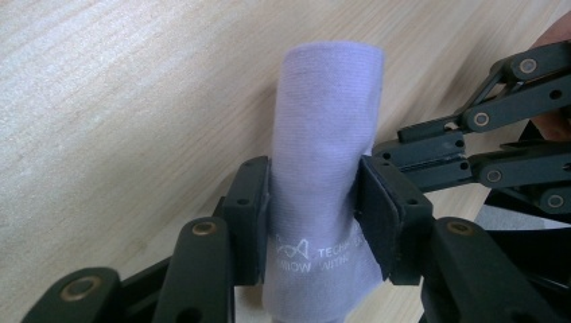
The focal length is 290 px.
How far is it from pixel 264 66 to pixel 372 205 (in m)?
0.066

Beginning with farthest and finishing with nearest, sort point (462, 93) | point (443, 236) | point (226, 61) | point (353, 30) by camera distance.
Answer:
point (462, 93) → point (353, 30) → point (226, 61) → point (443, 236)

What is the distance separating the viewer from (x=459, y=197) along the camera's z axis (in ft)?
0.614

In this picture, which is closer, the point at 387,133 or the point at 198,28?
the point at 198,28

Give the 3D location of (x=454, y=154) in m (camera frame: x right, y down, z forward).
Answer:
(0.070, -0.003, 0.121)

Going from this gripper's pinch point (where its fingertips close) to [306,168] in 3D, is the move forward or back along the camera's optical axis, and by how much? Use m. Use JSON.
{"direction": "back", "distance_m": 0.033}

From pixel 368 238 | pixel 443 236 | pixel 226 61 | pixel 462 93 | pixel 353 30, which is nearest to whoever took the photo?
pixel 443 236

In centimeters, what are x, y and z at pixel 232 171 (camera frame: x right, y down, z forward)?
(-2.0, 0.4, 10.8)

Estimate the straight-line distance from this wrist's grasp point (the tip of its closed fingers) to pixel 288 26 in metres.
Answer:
0.062

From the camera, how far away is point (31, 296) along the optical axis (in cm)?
8.0

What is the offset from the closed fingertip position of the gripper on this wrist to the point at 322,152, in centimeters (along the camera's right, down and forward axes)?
(0.0, -1.0, -3.3)

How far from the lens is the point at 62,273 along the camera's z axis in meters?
0.083

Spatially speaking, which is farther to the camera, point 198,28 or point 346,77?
point 198,28

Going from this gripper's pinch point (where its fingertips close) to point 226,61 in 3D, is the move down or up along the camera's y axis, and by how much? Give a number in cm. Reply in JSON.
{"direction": "up", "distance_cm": 4.3}

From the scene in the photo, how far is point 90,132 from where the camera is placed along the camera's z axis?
8.5 cm

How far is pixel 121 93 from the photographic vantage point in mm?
88

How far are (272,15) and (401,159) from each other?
3.01 inches

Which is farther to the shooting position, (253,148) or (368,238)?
(253,148)

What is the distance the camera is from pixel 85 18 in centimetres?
8.2

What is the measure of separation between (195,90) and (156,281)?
6.2 centimetres

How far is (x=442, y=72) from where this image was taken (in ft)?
0.565

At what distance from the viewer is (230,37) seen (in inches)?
4.12

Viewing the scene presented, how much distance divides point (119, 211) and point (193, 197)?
2.3cm

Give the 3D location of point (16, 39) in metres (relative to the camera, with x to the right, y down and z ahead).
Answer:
(-0.070, -0.032, 0.075)

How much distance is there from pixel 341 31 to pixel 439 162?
0.234ft

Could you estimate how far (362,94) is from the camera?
0.082 metres
